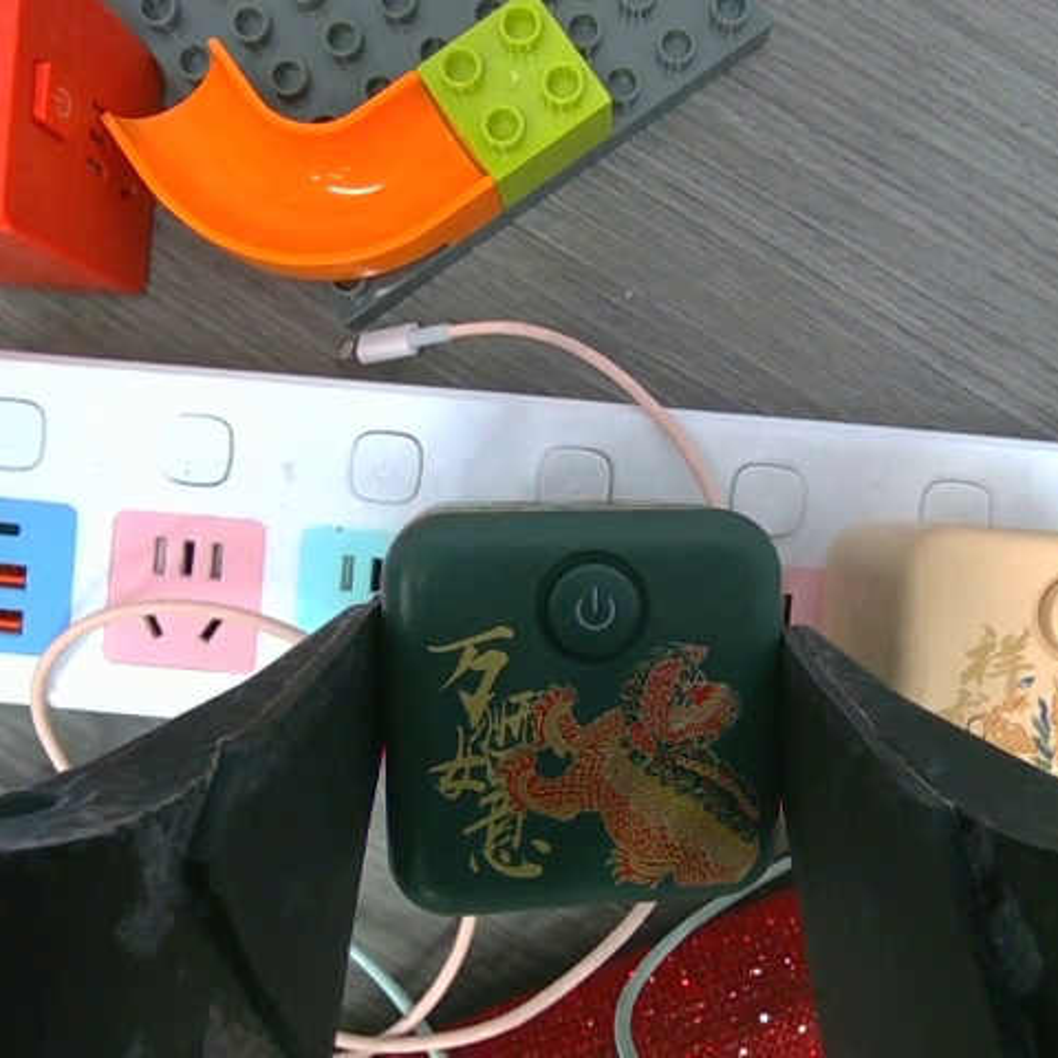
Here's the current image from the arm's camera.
- Seen from the wrist camera, is moving the dark green plug at (x=580, y=618) toward the white power strip at (x=49, y=441) a move to the right or to the left?
- Left.
- When the dark green plug at (x=580, y=618) is moved over to the white power strip at (x=49, y=441), does it end up farther from the camera or closer to it?
- Farther.
- Up or down in the image: which way must the white power strip at (x=49, y=441) move to reach the dark green plug at (x=580, y=618)?
- Down.
- Looking at the gripper camera image, is the dark green plug at (x=580, y=618) narrower than 0.03 m? Write 1 for yes and 0 for no.
- 0
